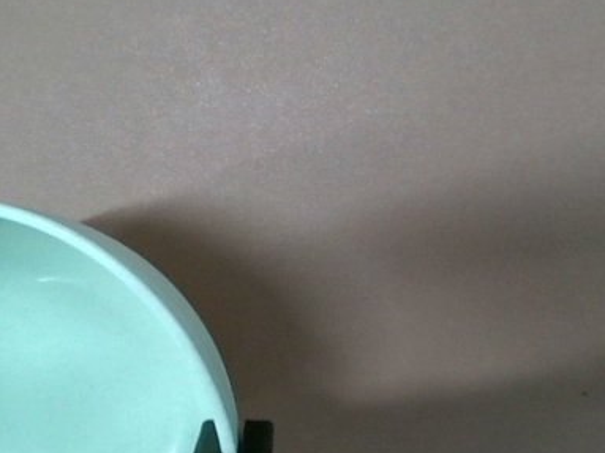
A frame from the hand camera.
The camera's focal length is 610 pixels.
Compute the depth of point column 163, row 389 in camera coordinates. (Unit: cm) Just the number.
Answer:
19
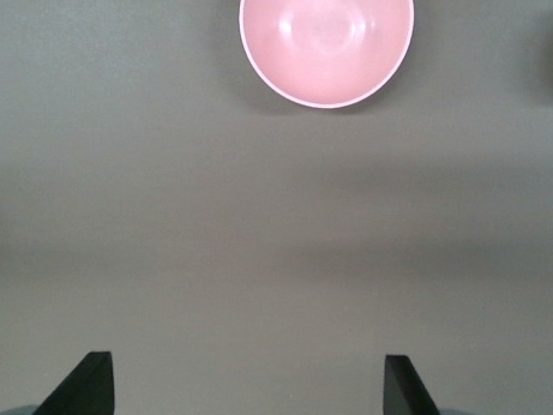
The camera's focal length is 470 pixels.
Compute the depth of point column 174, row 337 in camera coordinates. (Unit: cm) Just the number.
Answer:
49
